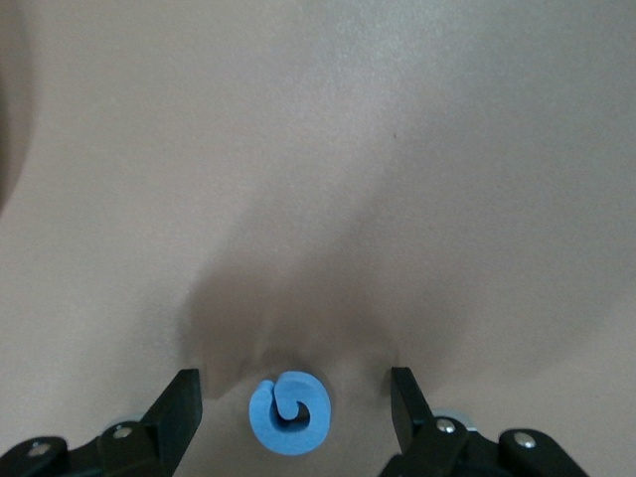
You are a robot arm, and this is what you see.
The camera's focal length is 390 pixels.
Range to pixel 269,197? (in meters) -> Roughly 0.15 meters from the viewpoint.
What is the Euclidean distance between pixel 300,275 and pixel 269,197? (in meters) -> They're about 0.03 meters apart.
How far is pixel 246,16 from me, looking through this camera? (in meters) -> About 0.14 meters.
